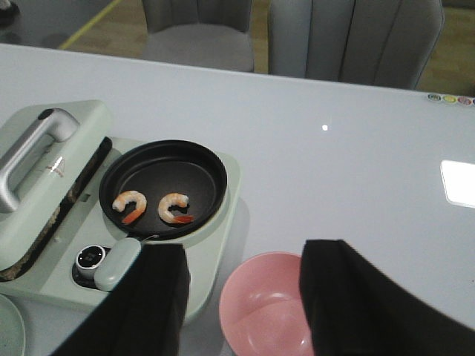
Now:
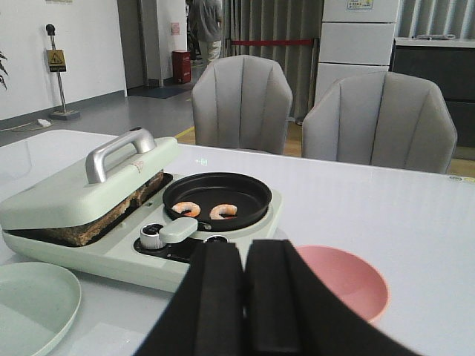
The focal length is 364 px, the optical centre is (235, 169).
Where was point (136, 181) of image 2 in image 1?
[59, 190]
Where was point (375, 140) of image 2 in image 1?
[352, 22]
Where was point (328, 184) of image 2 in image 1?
[294, 117]
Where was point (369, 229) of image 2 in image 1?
[335, 187]
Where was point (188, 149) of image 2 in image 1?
[132, 68]
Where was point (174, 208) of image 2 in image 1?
[114, 205]
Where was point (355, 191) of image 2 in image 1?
[324, 127]
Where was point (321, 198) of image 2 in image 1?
[286, 142]
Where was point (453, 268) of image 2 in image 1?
[417, 237]
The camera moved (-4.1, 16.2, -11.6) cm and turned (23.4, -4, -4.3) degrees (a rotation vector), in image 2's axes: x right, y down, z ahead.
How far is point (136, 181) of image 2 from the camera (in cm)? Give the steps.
In image 1: (59, 190)
Lens distortion: small
Corrected for the turn = (59, 190) rotated by (-23.4, 4, 4.3) degrees = (66, 334)
Parallax in y = 334 - 181 = 153 px
Pixels from centre = 334 - 169 = 165 px
Depth = (focal length * move down - pixels from centre * move ahead) / parallax = (364 * 16.2 - 165 * (-11.6)) / 153 = (5896.8 - (-1914)) / 153 = 7810.8 / 153 = 51.1 cm
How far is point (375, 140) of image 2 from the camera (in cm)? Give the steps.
In image 1: (352, 22)
Lens distortion: small
Corrected for the turn = (352, 22) rotated by (-23.4, 4, 4.3) degrees = (377, 186)
Parallax in y = 186 - 140 = 46 px
Pixels from centre = 186 - 169 = 17 px
Depth = (focal length * move down - pixels from centre * move ahead) / parallax = (364 * 16.2 - 17 * (-11.6)) / 46 = (5896.8 - (-197.2)) / 46 = 6094 / 46 = 132.5 cm
